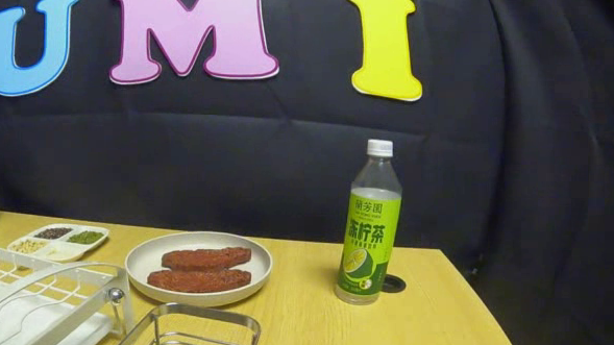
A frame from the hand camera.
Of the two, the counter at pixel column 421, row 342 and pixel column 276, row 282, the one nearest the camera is the counter at pixel column 421, row 342.
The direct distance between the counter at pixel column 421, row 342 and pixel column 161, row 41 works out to 72.3cm.
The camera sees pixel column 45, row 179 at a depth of 62.2cm.
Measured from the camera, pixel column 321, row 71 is 66.5cm away.
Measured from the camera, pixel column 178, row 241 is 49.6cm away.
